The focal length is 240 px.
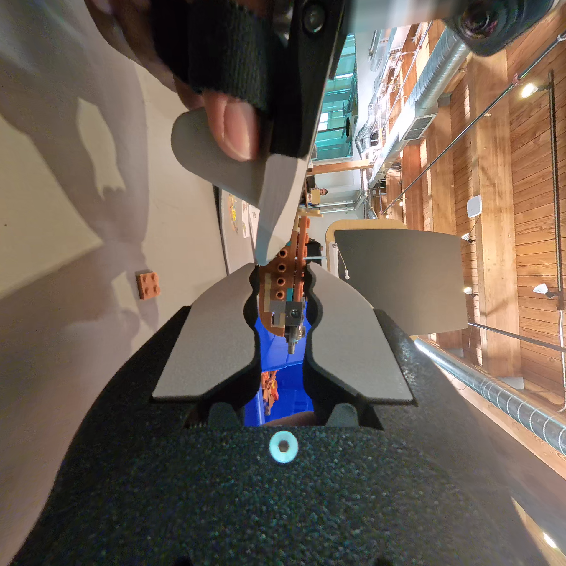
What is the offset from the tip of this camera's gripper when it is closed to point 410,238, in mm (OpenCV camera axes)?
(355, -115, 516)

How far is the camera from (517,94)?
2842 millimetres

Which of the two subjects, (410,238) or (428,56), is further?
(428,56)

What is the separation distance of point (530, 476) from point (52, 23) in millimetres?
3823

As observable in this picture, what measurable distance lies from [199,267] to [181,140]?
142 millimetres

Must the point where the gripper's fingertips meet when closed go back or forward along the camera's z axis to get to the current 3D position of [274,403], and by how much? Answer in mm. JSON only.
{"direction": "forward", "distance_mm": 335}

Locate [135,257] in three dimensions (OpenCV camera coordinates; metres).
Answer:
(-0.093, -0.016, 0.149)

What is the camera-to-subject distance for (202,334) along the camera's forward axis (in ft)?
0.265

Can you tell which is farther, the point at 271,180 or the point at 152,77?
the point at 152,77

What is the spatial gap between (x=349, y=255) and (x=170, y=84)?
0.552 metres

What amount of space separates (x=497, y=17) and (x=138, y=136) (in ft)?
0.641

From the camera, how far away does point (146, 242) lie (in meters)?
0.159

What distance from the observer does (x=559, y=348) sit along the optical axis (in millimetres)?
1964

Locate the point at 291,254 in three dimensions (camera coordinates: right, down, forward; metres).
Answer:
(0.005, -0.016, 0.131)

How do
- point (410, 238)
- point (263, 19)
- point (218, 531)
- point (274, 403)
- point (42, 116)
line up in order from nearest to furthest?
point (218, 531) < point (263, 19) < point (42, 116) < point (274, 403) < point (410, 238)

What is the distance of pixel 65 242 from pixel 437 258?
798 millimetres

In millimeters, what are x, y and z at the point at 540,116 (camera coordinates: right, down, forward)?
(2802, -1816, 2587)

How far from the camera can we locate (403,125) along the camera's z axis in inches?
159.52

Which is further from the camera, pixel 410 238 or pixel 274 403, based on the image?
pixel 410 238

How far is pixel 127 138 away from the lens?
0.487ft

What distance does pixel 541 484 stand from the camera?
7.099ft

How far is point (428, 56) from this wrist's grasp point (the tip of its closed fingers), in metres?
5.751

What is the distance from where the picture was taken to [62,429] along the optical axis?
10.1cm

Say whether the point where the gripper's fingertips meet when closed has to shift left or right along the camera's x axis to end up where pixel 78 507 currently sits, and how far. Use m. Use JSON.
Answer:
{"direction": "left", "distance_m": 0.038}

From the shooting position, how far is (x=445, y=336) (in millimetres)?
4318

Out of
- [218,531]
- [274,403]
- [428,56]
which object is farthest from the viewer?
[428,56]

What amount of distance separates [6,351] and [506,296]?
417.0 cm
